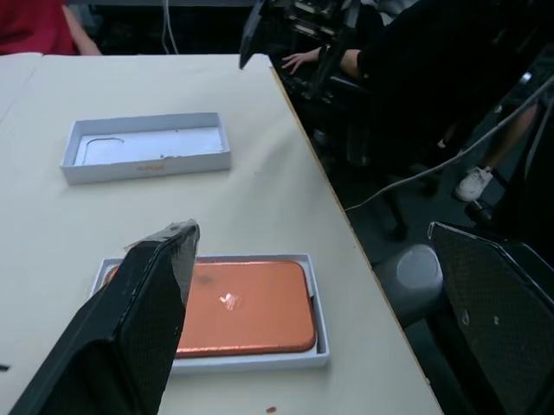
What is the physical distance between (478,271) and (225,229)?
28.3cm

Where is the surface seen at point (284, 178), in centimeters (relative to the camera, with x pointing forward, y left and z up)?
(40.8, -0.9, 3.6)

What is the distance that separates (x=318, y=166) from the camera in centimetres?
43.0

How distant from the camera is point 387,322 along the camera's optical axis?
282 mm

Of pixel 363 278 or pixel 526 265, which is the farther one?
pixel 363 278

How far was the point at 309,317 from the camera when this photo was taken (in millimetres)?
250

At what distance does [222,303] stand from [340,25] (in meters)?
0.262

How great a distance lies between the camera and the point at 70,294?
0.919 ft

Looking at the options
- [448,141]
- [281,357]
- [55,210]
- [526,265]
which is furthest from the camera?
[448,141]

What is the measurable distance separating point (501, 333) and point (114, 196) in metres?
0.376

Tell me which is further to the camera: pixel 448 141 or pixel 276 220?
pixel 448 141

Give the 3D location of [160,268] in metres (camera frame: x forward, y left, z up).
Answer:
(0.072, 0.024, -0.013)

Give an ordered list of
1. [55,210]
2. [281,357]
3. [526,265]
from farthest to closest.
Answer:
[55,210]
[281,357]
[526,265]

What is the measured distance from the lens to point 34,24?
34.25 inches

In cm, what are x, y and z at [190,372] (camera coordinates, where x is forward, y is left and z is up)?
(23.7, 6.0, -11.5)

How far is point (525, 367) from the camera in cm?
6.5

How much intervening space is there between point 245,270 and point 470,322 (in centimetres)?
20.7

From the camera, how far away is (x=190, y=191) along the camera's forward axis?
0.383 m

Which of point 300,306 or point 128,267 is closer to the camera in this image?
point 128,267

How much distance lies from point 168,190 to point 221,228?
85mm

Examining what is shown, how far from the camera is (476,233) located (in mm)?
82

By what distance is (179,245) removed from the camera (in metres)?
0.083

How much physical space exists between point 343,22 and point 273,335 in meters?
0.272
